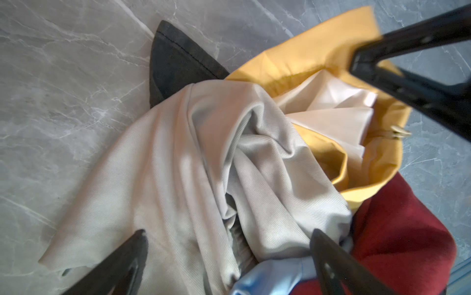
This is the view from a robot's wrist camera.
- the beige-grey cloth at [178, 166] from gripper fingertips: 2.7 inches
